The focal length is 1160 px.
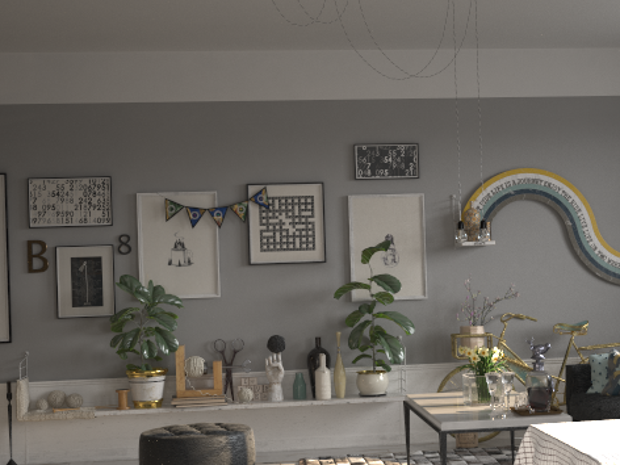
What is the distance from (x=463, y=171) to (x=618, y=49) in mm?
1571

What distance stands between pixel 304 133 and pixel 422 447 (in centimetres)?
251

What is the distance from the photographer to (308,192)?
8.78 m

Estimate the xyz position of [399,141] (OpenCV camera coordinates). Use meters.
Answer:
(0.69, -0.70, 8.85)

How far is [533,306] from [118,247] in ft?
10.4

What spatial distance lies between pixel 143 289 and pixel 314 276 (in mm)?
1313

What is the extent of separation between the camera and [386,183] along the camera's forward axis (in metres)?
8.83

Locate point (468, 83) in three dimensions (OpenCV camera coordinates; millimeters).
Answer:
(1218, -1146, 8891)

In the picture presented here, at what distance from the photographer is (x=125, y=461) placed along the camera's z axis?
852cm

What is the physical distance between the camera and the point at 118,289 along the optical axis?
342 inches

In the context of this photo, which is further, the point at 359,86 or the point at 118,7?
the point at 359,86

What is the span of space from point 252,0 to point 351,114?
6.05ft

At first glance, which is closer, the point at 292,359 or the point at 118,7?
the point at 118,7

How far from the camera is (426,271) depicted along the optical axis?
879 centimetres

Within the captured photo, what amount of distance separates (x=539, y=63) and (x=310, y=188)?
203cm

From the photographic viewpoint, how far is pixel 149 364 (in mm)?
8440

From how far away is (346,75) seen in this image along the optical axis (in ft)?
29.0

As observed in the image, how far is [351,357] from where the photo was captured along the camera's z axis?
8.77 m

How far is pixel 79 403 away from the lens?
27.9ft

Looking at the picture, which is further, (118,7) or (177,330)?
(177,330)

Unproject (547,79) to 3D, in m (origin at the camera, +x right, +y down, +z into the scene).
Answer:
(1.84, -1.19, 8.92)
